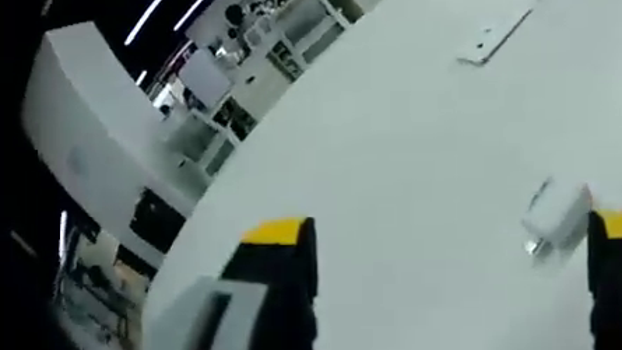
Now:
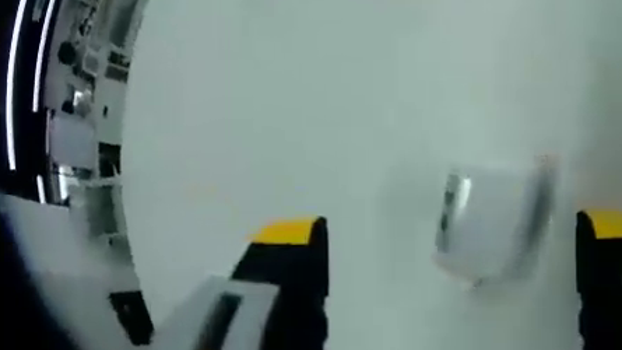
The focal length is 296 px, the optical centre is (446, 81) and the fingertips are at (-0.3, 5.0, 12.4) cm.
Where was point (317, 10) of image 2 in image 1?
[507, 93]
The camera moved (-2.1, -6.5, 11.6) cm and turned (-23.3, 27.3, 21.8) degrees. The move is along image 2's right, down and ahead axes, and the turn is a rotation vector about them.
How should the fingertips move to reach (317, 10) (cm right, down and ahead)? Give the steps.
In image 1: (507, 93)
Lens distortion: too large to triangulate
Depth by eye ~ 19.2 cm
Right of the camera ~ -9.1 cm
Down from the camera ~ -5.0 cm
From the fingertips = (right, down, depth) - fingertips = (-9.1, -5.0, 19.2) - (-0.3, 5.0, 12.4) = (-8.8, -10.0, 6.8) cm
Would closing now pinch that exact spot? no
